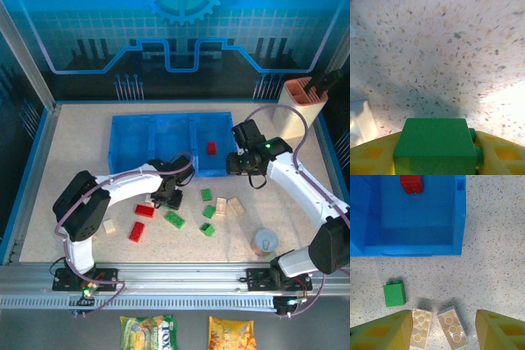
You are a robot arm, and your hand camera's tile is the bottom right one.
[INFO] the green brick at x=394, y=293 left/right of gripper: left
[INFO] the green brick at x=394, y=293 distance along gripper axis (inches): 5.0
